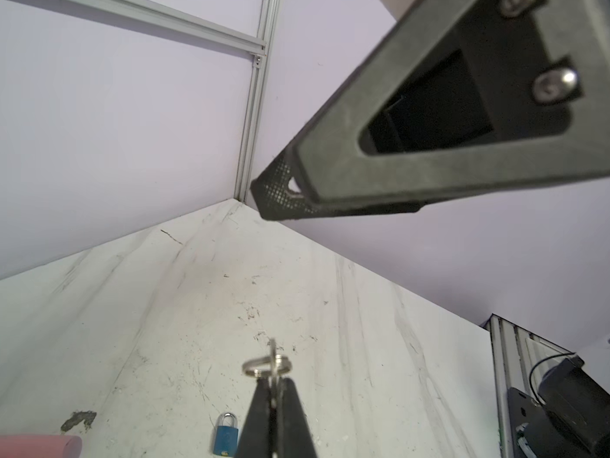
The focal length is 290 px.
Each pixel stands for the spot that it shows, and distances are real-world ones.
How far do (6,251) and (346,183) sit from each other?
596 mm

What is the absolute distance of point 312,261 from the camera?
27.44 inches

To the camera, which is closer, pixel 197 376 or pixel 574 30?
pixel 574 30

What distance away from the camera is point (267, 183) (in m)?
0.115

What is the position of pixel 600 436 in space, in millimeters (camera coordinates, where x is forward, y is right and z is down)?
(346, 314, 208)

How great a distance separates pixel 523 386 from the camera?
547 millimetres

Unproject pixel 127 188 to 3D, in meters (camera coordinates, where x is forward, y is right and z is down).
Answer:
(0.568, -0.366, -0.077)

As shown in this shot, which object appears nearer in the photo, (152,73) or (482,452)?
(482,452)

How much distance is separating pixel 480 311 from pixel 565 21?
0.760 m

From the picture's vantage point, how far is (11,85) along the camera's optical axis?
0.356 meters

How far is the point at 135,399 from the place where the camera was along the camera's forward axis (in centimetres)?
33.1

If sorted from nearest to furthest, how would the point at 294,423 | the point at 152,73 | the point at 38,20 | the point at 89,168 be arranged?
the point at 294,423
the point at 38,20
the point at 89,168
the point at 152,73

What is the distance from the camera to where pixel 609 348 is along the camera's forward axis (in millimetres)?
410

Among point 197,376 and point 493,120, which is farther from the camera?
point 197,376

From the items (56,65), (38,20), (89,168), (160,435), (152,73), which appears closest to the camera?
(160,435)

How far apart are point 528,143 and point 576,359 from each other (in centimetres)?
47.1

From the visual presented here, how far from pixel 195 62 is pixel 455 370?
2.442 ft

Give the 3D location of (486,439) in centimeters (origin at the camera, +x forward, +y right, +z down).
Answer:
(43.4, 25.0, 27.4)

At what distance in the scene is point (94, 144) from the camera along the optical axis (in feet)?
1.572

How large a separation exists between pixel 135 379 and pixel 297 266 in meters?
0.380

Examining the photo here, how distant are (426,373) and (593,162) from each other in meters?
0.506

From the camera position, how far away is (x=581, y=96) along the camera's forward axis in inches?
3.00

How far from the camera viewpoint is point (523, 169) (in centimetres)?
7.6
